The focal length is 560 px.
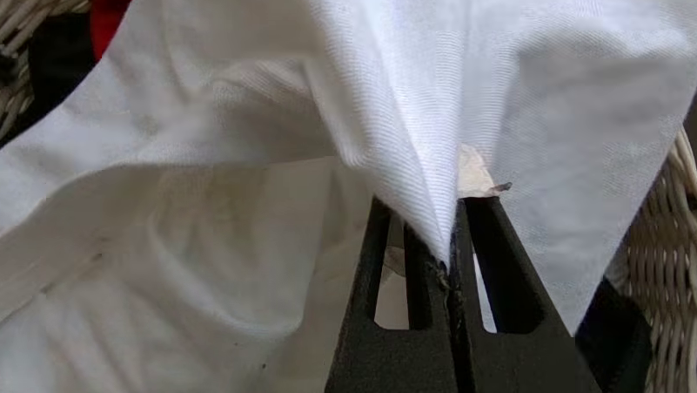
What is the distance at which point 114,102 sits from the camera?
0.546 feet

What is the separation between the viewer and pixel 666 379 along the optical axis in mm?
256

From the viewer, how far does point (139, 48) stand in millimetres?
160

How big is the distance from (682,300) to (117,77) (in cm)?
25.0

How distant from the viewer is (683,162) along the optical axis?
0.238m

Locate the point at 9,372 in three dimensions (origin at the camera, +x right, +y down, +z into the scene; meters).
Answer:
(-0.102, 0.053, 0.176)

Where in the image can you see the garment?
(485, 21)

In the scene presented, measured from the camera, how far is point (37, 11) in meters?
0.216

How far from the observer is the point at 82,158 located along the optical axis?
0.167m

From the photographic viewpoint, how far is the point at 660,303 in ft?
0.867

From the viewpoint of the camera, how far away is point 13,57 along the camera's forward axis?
218mm

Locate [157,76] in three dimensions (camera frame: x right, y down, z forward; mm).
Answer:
(-53, -33, 158)

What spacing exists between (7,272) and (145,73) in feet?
0.237
